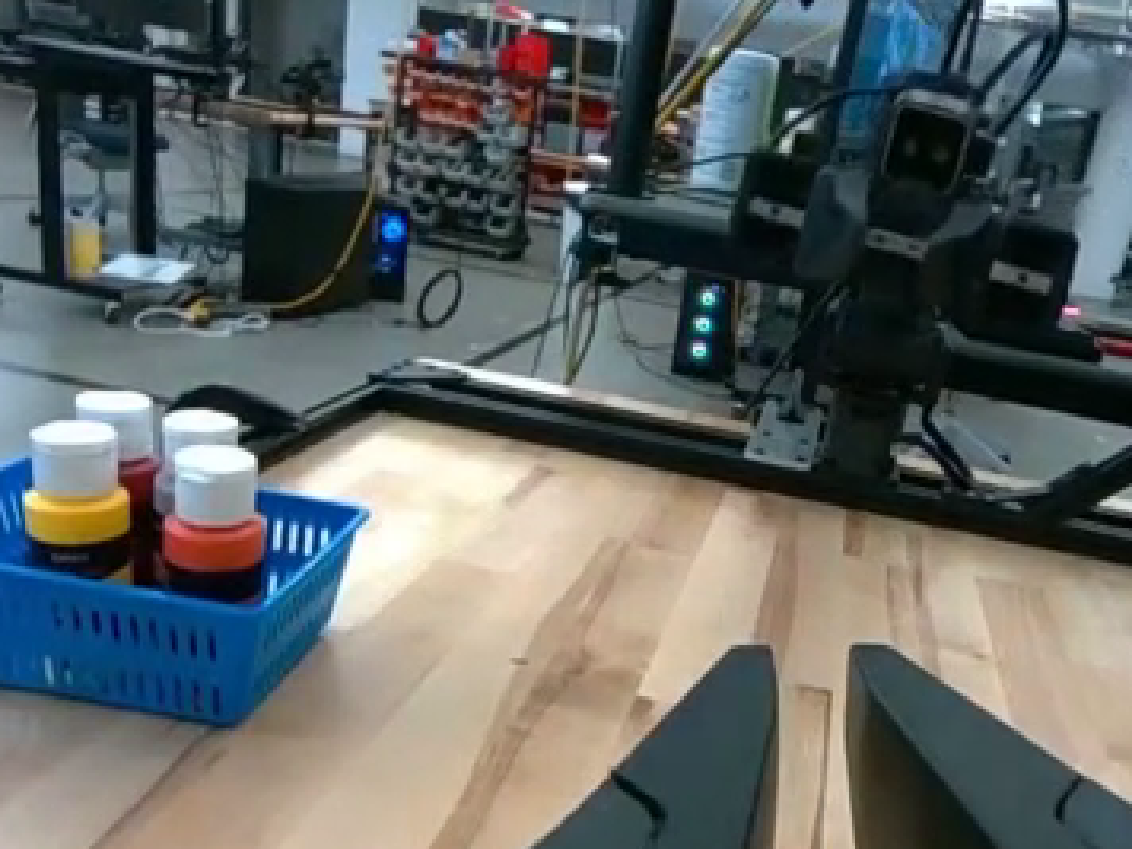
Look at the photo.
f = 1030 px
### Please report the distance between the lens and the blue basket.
About 364 mm from the camera.

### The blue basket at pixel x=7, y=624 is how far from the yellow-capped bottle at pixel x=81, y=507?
Around 49 mm.

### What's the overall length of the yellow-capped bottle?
Roughly 55 mm.

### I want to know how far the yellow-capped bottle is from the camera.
I'd say 366 mm.

